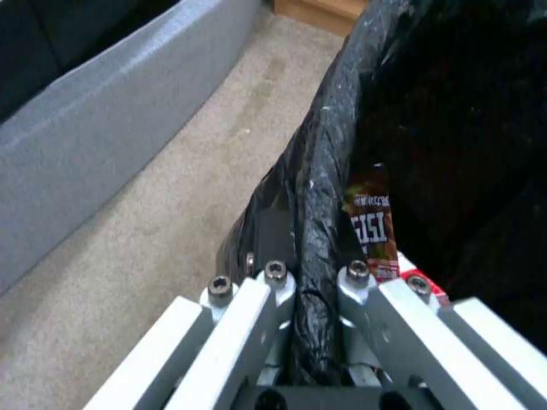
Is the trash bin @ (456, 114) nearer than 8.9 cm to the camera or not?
no
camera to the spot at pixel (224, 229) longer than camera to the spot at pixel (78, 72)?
yes
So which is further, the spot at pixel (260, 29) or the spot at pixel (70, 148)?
the spot at pixel (260, 29)
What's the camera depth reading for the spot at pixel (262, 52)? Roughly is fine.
81 cm
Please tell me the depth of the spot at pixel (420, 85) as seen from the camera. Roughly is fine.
18 cm
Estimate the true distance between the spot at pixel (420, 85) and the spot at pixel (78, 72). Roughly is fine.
46 cm
